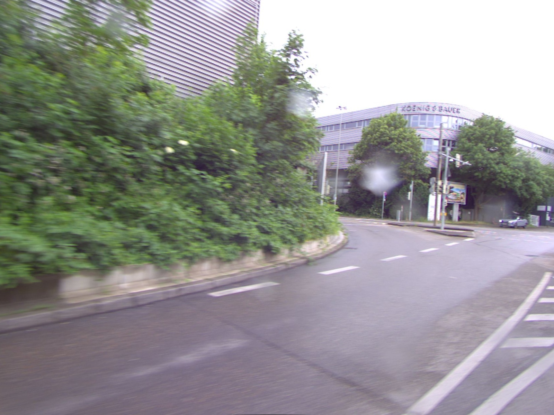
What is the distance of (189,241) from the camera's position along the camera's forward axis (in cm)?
632

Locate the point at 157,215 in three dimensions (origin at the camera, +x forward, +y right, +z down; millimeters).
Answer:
(6555, -2319, 153)

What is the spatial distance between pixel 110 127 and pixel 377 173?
155 feet

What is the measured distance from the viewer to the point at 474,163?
154 feet

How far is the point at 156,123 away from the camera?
7.82m

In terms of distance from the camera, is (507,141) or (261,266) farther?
(507,141)

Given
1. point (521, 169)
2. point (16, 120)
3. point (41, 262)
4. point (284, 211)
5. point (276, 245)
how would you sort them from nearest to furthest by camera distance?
point (41, 262) < point (16, 120) < point (276, 245) < point (284, 211) < point (521, 169)

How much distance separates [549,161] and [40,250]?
221ft

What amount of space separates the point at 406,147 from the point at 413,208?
8344 mm

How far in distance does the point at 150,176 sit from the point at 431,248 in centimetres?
961

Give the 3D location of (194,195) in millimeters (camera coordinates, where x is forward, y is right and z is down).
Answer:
(7565, -1838, -257)

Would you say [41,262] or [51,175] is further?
[51,175]

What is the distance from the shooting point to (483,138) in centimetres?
4690

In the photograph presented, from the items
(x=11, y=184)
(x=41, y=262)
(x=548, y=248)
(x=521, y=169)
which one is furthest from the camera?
(x=521, y=169)

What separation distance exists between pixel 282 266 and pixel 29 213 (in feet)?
16.3

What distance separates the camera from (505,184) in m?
46.3

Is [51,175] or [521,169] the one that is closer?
[51,175]

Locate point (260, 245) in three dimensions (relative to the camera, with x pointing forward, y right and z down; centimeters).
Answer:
(816, -39, 88)

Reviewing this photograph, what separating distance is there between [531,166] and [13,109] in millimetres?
54671

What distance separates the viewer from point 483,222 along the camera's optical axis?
4775cm

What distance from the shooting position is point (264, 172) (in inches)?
457

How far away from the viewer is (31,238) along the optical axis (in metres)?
4.35

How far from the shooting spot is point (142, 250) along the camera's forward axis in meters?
5.70
